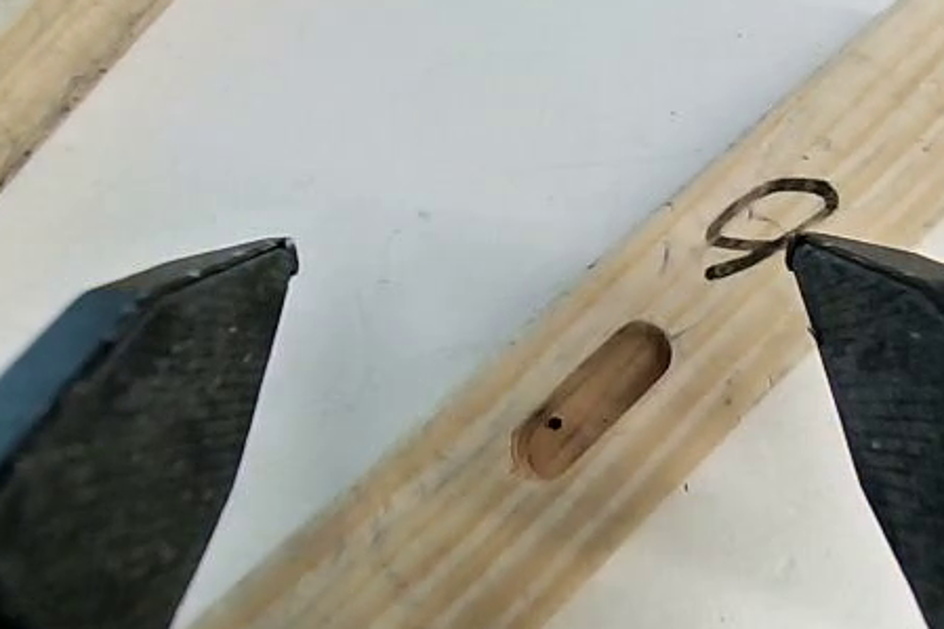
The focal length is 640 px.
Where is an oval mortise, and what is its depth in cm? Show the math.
Pixel: (629, 362)
Edges: (521, 467), (662, 331)
Size in pixels = sqrt((662 - 521)**2 + (467 - 331)**2) = 196 px
Real size ~ 3.4 cm
Depth = focal length * real size / size in pixels = 640 * 3.4 / 196 = 11.1 cm
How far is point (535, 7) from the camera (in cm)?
15.8
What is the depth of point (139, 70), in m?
0.162
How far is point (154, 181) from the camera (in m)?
0.148
